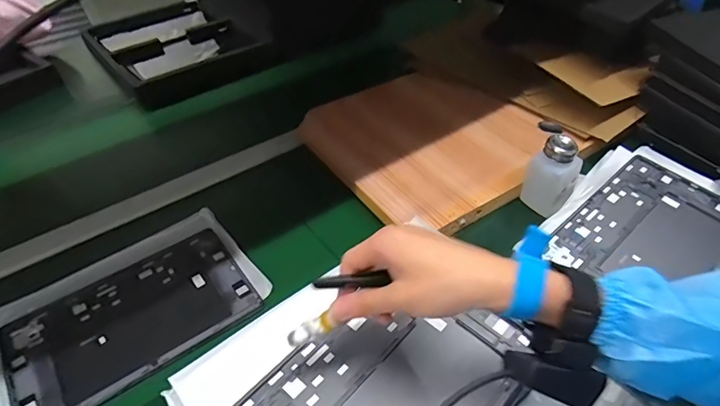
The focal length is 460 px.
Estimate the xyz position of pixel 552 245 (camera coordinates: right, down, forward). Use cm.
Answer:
(22.7, 5.0, 52.2)

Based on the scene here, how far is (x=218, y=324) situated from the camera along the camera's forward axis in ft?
1.809

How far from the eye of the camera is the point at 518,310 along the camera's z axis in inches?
11.69

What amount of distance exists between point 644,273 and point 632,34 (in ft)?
1.605

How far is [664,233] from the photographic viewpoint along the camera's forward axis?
20.70 inches

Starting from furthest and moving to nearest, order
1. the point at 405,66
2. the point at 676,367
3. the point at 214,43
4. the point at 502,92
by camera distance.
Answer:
the point at 214,43 > the point at 405,66 > the point at 502,92 > the point at 676,367

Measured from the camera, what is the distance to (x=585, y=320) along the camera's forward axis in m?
0.296

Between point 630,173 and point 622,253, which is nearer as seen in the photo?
point 622,253

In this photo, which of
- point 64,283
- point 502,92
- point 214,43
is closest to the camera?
point 64,283

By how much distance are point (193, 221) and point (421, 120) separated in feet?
1.252

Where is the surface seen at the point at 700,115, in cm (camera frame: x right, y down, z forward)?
(47.9, -12.4, 61.0)

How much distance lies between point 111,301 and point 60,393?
117mm

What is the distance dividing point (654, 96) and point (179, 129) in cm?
87.4

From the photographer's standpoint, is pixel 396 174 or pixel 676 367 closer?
pixel 676 367

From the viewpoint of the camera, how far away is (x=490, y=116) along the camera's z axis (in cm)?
76.6

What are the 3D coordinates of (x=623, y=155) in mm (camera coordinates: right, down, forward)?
(377, -69, 629)

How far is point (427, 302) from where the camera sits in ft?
1.009

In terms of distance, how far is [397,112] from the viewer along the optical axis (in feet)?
2.620

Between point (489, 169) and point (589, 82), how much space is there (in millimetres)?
216

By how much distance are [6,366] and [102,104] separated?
660 mm

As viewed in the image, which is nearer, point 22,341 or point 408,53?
point 22,341

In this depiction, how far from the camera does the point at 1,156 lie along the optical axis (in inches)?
38.67

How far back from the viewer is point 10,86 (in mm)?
988
